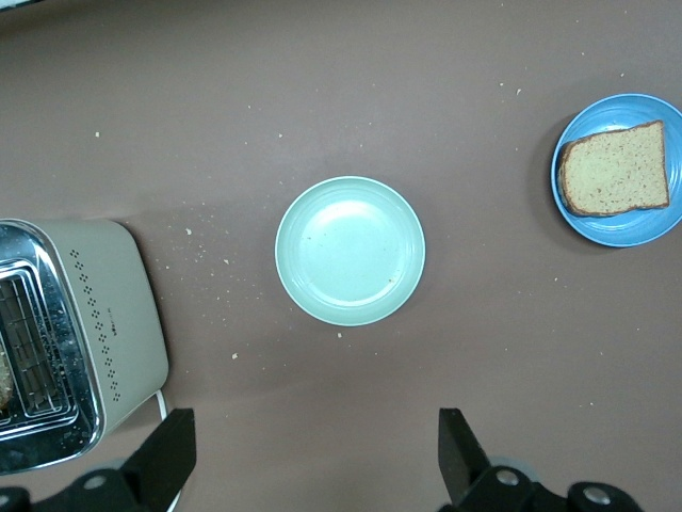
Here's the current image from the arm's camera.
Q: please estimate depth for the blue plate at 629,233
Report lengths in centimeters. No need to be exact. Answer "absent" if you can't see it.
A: 55cm
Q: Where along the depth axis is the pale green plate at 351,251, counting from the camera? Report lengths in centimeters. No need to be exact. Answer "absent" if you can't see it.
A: 56cm
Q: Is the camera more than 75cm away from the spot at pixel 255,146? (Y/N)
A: N
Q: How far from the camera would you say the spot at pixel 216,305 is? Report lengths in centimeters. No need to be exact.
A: 57cm
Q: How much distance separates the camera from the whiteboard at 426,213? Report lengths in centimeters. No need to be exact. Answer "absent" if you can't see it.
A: absent
